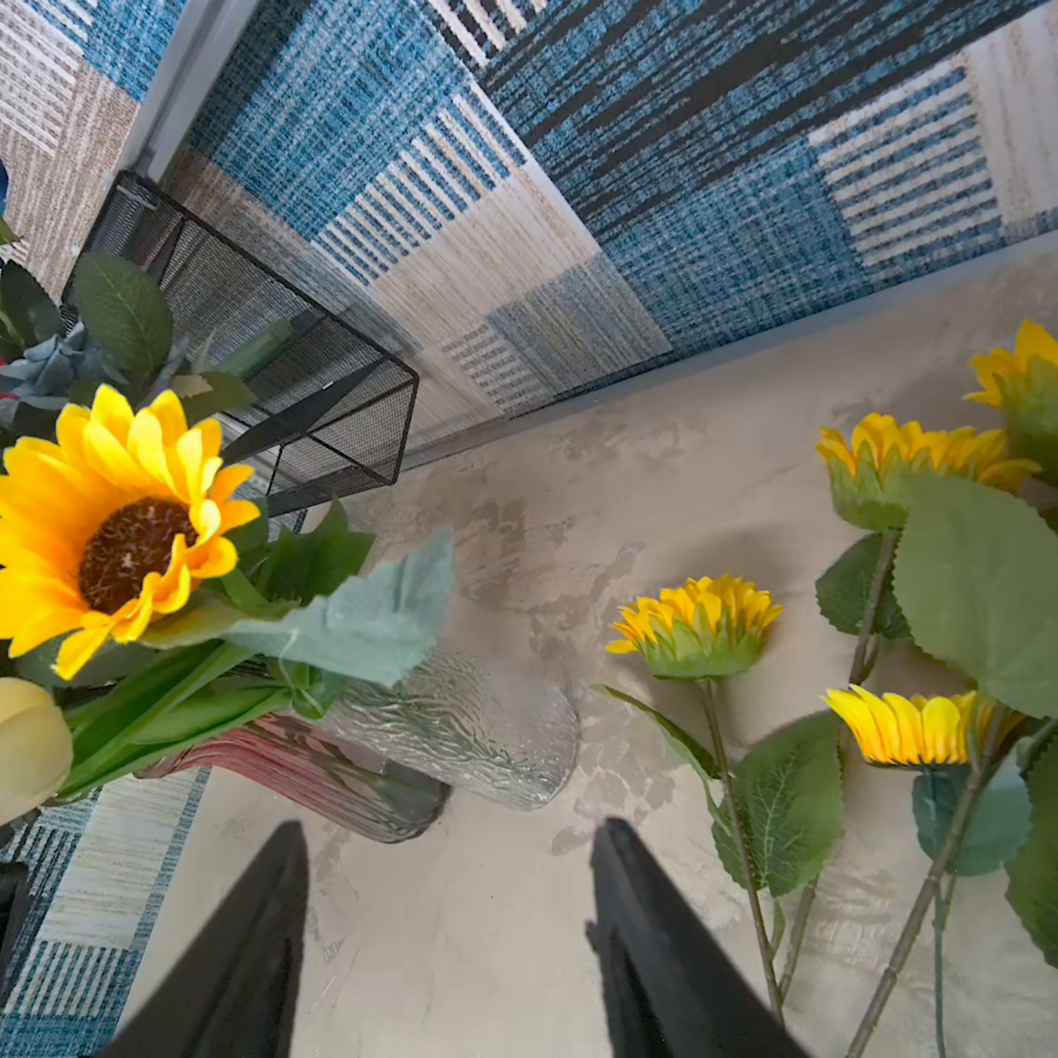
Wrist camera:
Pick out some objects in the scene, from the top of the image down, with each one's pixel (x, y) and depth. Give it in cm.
- yellow sunflower: [868, 473], 28.6 cm
- yellow sunflower: [706, 627], 31.8 cm
- yellow sunflower: [889, 729], 24.3 cm
- clear glass vase: [507, 736], 36.9 cm
- clear glass vase: [363, 792], 43.5 cm

